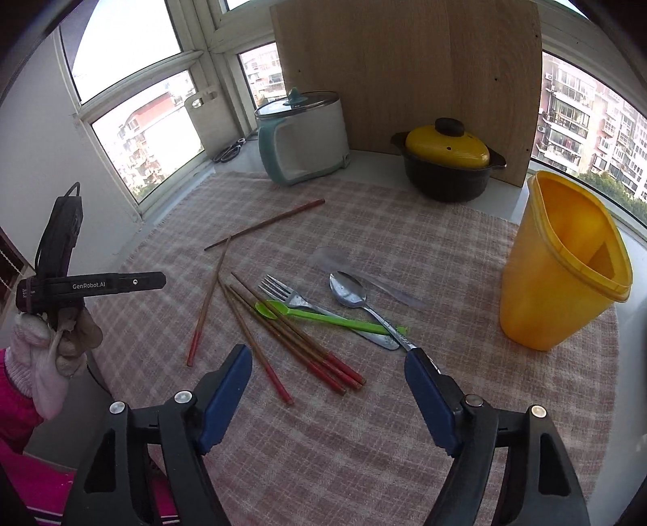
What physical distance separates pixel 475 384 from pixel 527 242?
5.74 inches

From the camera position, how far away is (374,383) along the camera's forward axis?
0.226 metres

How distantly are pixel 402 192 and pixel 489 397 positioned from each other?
334mm

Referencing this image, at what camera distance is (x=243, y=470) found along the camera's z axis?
0.613ft

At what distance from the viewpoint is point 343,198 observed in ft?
1.315

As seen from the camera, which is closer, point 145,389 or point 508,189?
point 145,389

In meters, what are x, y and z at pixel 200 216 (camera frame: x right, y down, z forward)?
(-0.263, -0.137, 0.464)

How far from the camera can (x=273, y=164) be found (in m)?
0.386

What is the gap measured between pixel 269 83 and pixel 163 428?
83.3 centimetres

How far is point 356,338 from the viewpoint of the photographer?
257mm

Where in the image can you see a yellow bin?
[562, 263]

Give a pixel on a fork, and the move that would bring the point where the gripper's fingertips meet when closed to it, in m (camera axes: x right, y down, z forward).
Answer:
(282,292), offset (-0.055, -0.022, 0.179)

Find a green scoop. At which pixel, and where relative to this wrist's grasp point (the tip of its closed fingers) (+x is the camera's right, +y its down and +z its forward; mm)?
[318,317], offset (-10, 3, 143)

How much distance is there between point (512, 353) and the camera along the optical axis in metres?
0.206

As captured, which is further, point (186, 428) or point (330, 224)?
point (330, 224)

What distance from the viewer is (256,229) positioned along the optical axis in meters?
0.394

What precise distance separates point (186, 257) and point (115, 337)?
0.205 m

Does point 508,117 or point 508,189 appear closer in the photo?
point 508,117

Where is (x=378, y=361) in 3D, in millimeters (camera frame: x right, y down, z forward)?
(53, 80, 238)

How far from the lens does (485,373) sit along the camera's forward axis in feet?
0.669
